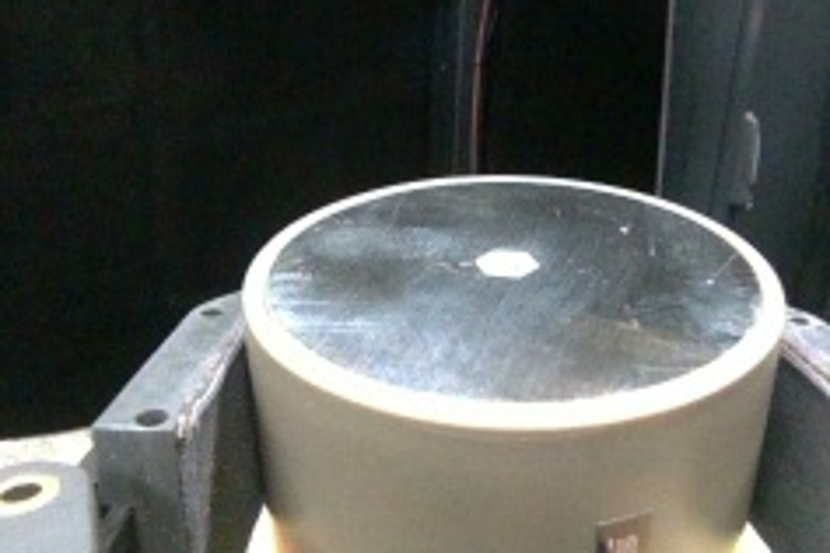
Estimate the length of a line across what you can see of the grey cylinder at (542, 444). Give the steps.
True size ~ 5.1 cm
Edge pixels: (264, 444), (758, 444)
Size in the image = 758 - 264 = 494 px
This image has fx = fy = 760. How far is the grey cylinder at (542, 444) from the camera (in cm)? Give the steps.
Depth = focal length * true size / size in the image = 760 * 5.1 / 494 = 7.8 cm
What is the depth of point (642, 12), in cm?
137.5
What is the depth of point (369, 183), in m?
1.585
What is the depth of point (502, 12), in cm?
153.9
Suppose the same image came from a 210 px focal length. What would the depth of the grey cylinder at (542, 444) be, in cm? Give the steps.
Depth = focal length * true size / size in the image = 210 * 5.1 / 494 = 2.2 cm
